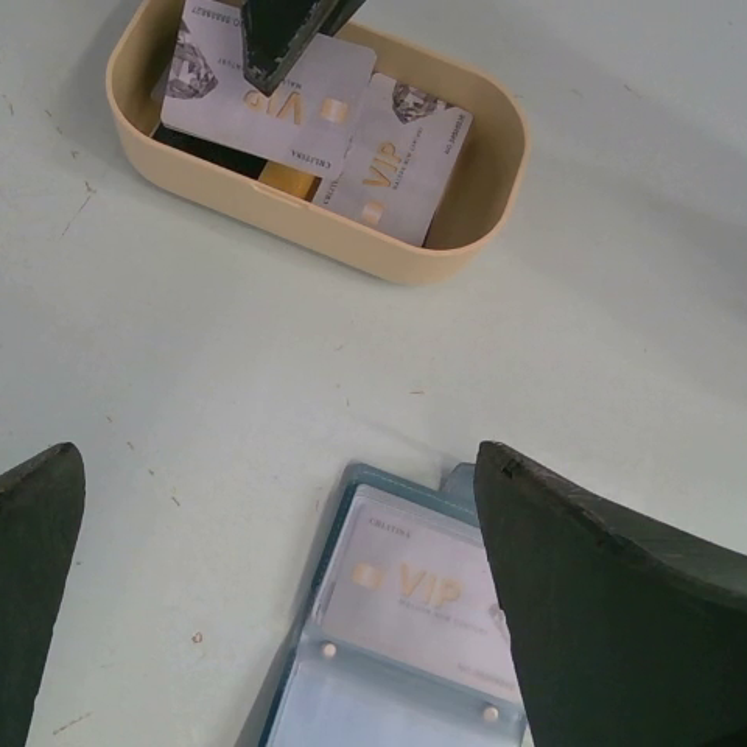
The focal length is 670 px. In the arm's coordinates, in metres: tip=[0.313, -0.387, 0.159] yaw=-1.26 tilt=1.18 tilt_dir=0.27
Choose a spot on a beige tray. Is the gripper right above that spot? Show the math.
Beige tray: pixel (489, 167)
Where the gripper would land: (251, 517)
Gap right in the picture ≈ 0.110 m
Gap up in the picture ≈ 0.160 m
Picture right, in the arm's axes = (cos(yaw), sin(yaw)) = (cos(-1.26), sin(-1.26)) = (0.306, -0.952)
Picture up, in the arm's axes = (-sin(yaw), cos(yaw)) = (0.952, 0.306)
Move = gap right · picture right + gap up · picture up = 0.110 · (0.306, -0.952) + 0.160 · (0.952, 0.306) = (0.186, -0.056) m
New position = tip + move = (0.313, -0.387) + (0.186, -0.056) = (0.499, -0.443) m
Distance to move = √(0.186² + (-0.056)²) = 0.194 m
Lined up (within 0.02 m)? 0.194 ≥ 0.02, so no
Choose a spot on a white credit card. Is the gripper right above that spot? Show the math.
White credit card: pixel (288, 128)
Where the gripper would land: (251, 517)
Gap right in the picture ≈ 0.014 m
Gap up in the picture ≈ 0.171 m
Picture right, in the arm's axes = (cos(yaw), sin(yaw)) = (cos(-1.26), sin(-1.26)) = (0.306, -0.952)
Picture up, in the arm's axes = (-sin(yaw), cos(yaw)) = (0.952, 0.306)
Move = gap right · picture right + gap up · picture up = 0.014 · (0.306, -0.952) + 0.171 · (0.952, 0.306) = (0.167, 0.039) m
New position = tip + move = (0.313, -0.387) + (0.167, 0.039) = (0.480, -0.348) m
Distance to move = √(0.167² + 0.039²) = 0.171 m
Lined up (within 0.02 m)? 0.171 ≥ 0.02, so no
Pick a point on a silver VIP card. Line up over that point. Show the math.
Silver VIP card: pixel (411, 128)
Where the gripper would land: (251, 517)
Gap right in the picture ≈ 0.074 m
Gap up in the picture ≈ 0.181 m
Picture right, in the arm's axes = (cos(yaw), sin(yaw)) = (cos(-1.26), sin(-1.26)) = (0.306, -0.952)
Picture up, in the arm's axes = (-sin(yaw), cos(yaw)) = (0.952, 0.306)
Move = gap right · picture right + gap up · picture up = 0.074 · (0.306, -0.952) + 0.181 · (0.952, 0.306) = (0.195, -0.015) m
New position = tip + move = (0.313, -0.387) + (0.195, -0.015) = (0.508, -0.402) m
Distance to move = √(0.195² + (-0.015)²) = 0.196 m
Lined up to begin with (within 0.02 m)? 0.196 ≥ 0.02, so no
